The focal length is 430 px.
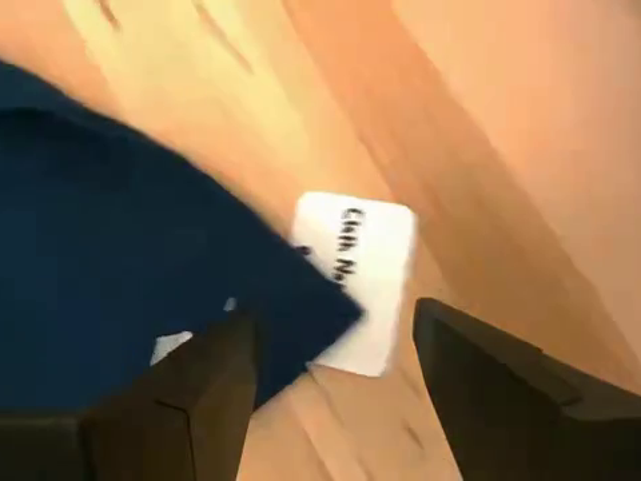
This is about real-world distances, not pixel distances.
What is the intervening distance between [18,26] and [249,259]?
127 mm

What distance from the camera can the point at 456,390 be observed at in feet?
0.281

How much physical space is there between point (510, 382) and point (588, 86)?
0.084 metres

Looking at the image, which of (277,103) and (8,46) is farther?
(8,46)

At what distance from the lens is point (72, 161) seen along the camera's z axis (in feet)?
0.486

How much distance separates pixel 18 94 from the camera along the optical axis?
0.494 ft

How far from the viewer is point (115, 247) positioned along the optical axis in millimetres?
143

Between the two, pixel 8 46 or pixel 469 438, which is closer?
pixel 469 438

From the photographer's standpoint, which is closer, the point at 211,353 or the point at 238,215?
the point at 211,353

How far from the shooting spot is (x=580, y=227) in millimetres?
113

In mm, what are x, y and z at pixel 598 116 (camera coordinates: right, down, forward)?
(69, -31, 112)

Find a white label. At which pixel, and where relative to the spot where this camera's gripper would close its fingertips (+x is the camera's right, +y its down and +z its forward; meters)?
[359,279], offset (0.007, -0.008, 0.016)

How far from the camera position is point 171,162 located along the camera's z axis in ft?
0.456

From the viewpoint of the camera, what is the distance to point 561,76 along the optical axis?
114mm

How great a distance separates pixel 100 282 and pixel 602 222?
0.494ft

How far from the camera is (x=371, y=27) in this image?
12.5 centimetres

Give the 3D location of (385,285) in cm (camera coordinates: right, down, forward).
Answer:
(1.8, 1.3, 12.4)

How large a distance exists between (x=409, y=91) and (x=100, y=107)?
0.340 ft
